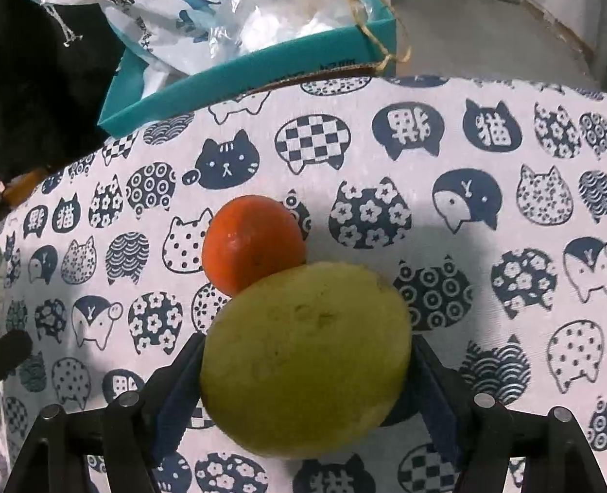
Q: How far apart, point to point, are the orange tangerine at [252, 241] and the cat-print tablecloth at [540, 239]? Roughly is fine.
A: roughly 14 centimetres
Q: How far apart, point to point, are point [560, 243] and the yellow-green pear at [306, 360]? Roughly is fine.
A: roughly 15 centimetres
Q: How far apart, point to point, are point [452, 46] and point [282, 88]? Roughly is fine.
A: roughly 92 centimetres
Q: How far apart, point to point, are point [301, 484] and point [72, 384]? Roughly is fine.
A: roughly 16 centimetres
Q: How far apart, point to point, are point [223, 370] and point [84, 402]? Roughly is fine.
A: roughly 15 centimetres
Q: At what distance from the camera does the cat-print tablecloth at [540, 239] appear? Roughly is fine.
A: roughly 12 centimetres
